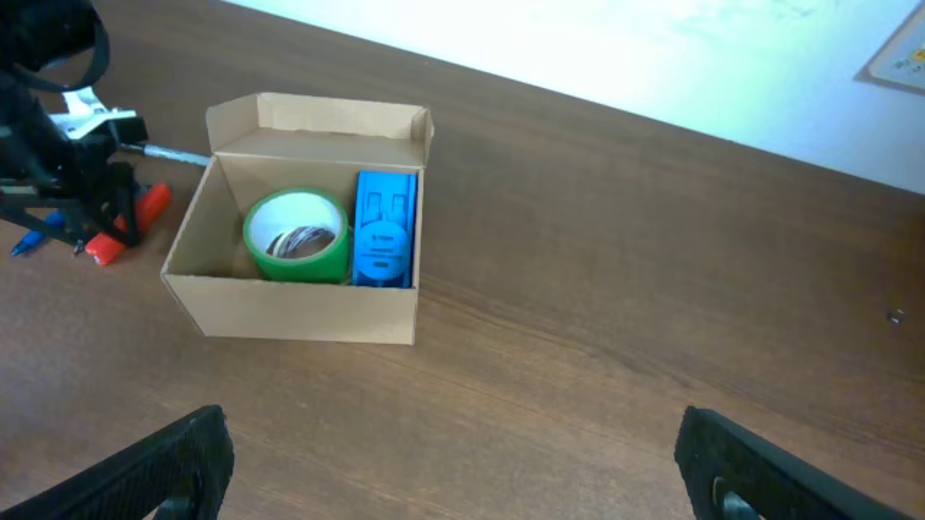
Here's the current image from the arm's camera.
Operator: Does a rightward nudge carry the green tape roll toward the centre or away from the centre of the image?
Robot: toward the centre
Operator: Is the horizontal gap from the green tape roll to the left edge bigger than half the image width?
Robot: no
